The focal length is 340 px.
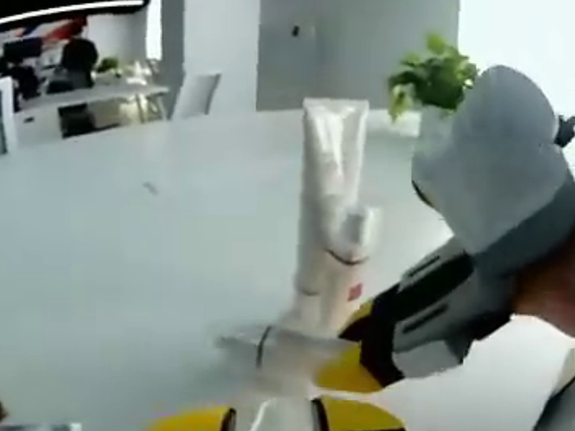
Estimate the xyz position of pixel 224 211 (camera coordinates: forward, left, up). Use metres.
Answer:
(0.477, 0.088, 0.006)

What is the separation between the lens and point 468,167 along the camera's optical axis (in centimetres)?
12.3

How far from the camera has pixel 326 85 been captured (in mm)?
3142

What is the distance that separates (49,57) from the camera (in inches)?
124.69

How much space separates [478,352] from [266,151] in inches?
24.47

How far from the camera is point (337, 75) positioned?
3022mm

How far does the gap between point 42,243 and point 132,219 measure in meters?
0.13

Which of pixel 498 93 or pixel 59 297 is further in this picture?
pixel 59 297

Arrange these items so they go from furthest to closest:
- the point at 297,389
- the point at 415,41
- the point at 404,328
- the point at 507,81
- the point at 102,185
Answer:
the point at 415,41
the point at 102,185
the point at 297,389
the point at 404,328
the point at 507,81

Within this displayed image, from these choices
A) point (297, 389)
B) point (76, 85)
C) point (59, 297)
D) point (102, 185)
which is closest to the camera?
point (297, 389)

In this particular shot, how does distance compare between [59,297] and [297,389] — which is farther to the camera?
[59,297]

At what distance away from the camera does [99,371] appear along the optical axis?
8.44 inches

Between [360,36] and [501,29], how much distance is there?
126.9cm

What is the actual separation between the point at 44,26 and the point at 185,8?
9.520 ft

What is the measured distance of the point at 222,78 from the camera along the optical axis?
2.83m

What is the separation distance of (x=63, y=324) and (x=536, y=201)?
13.67 inches

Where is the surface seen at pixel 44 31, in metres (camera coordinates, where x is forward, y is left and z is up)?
(3.406, 3.298, 2.695)

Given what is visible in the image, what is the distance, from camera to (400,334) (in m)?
0.16

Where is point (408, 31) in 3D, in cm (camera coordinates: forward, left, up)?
(237.0, -99.4, 149.1)

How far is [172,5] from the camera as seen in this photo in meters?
2.50

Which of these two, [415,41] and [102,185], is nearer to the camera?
[102,185]

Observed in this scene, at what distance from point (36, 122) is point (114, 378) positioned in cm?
228.5

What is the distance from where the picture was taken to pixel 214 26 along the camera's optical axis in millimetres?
2576
